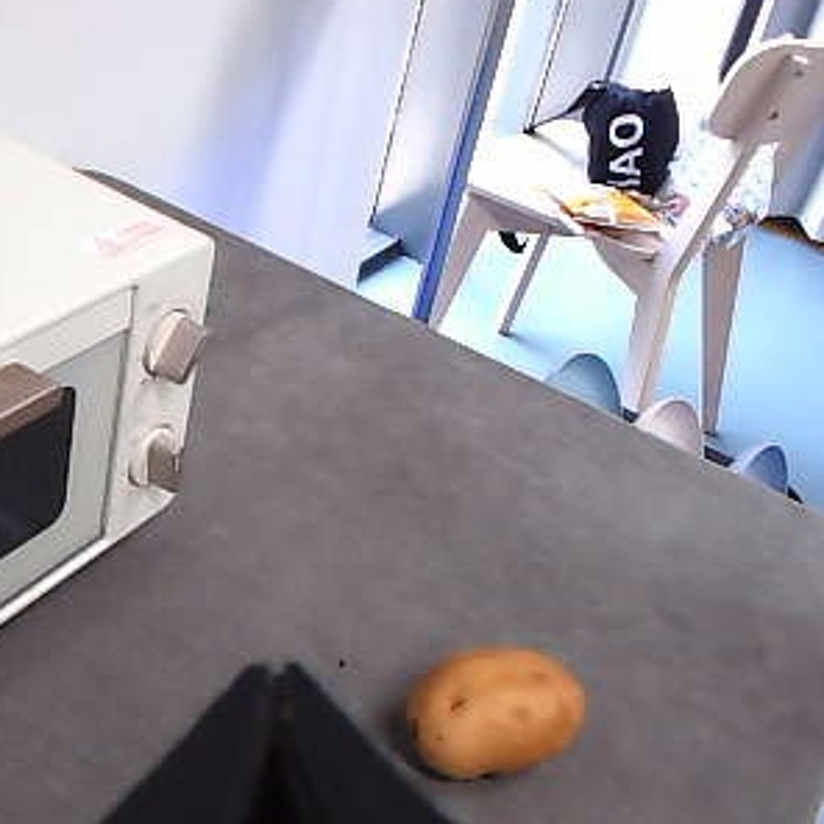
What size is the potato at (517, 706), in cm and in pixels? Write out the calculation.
Physical size ≈ 8.8 cm
Endpoints: (411, 722), (582, 698)
Size in the image = sqrt((582 - 411)^2 + (722 - 698)^2) = 173 px
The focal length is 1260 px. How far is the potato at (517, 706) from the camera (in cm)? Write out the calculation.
Distance = focal length * physical size / size in the image = 1260 * 8.8 / 173 = 64.1 cm
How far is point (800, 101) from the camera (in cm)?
180.6
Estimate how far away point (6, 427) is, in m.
0.523
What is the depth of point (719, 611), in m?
0.796
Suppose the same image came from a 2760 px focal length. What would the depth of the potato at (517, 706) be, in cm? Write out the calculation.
Distance = focal length * physical size / size in the image = 2760 * 8.8 / 173 = 140.4 cm
